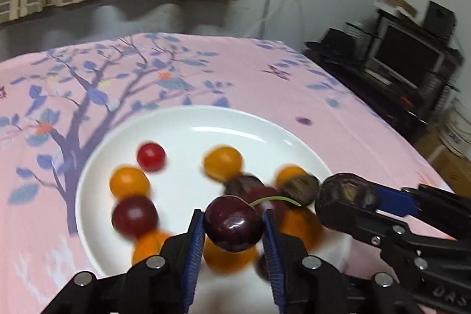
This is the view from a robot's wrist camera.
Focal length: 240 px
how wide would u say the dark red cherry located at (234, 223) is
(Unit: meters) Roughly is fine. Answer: 0.03 m, roughly.
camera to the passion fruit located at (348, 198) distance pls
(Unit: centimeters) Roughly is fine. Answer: The passion fruit located at (348, 198) sits about 14 cm away.
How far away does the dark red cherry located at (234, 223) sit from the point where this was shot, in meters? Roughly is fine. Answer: 0.11 m.
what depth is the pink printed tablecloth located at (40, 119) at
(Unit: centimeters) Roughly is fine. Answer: Roughly 26 cm.
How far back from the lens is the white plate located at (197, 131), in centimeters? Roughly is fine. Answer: Depth: 29 cm.
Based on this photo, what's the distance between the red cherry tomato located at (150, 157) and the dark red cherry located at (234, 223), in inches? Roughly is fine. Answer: Estimated: 6 in.
